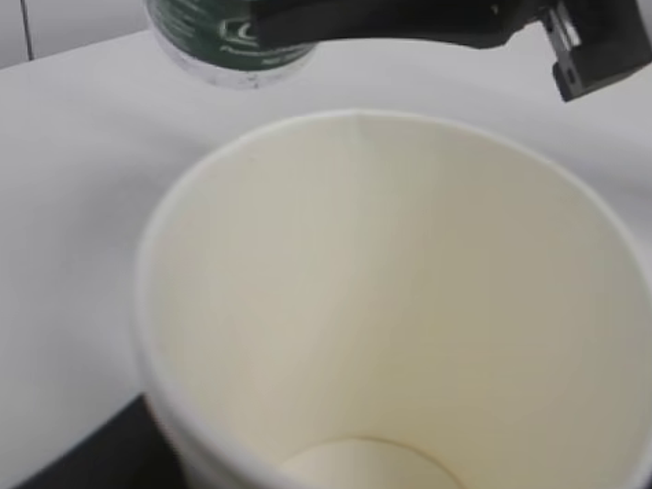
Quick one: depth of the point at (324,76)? about 17.4 inches
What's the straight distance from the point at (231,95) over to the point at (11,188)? about 5.6 inches
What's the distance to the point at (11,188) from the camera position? about 11.7 inches
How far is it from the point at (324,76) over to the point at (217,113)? about 3.7 inches
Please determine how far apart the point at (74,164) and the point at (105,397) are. about 5.7 inches
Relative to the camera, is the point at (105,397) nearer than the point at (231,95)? yes
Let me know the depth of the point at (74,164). about 12.5 inches
